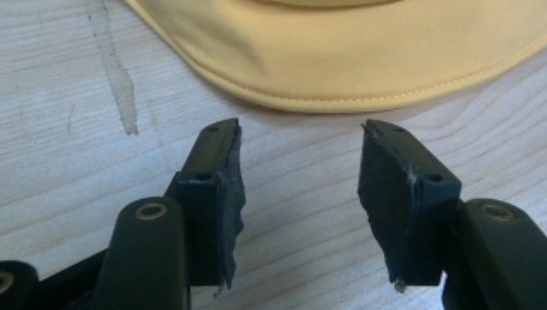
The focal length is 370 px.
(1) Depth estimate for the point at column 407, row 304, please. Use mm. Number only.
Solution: 132
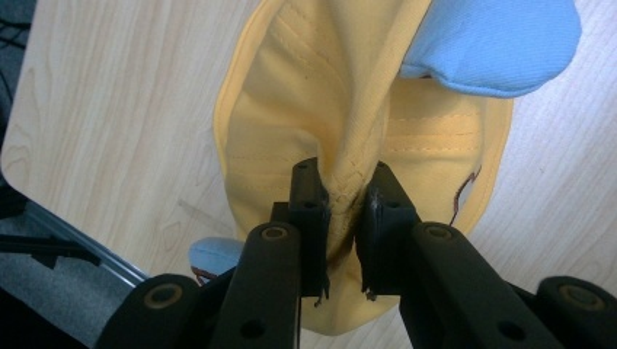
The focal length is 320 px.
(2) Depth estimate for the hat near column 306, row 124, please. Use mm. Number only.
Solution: 126
